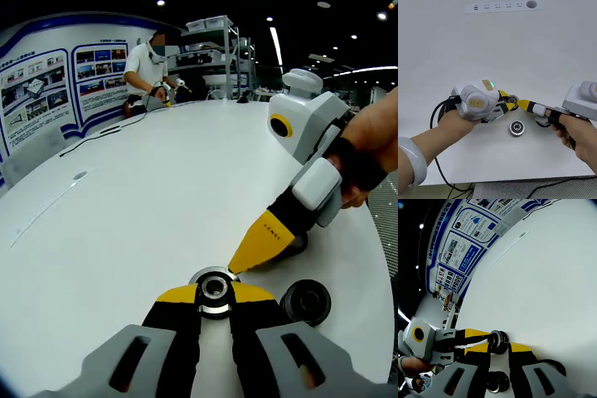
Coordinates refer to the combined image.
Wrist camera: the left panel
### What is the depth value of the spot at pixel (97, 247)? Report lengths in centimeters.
about 18.6 centimetres

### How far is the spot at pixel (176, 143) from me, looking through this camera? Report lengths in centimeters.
about 45.7 centimetres

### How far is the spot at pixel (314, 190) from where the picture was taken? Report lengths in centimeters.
about 9.5 centimetres

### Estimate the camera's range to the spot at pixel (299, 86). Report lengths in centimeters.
about 11.7 centimetres

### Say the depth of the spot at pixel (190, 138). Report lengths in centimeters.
about 47.7 centimetres

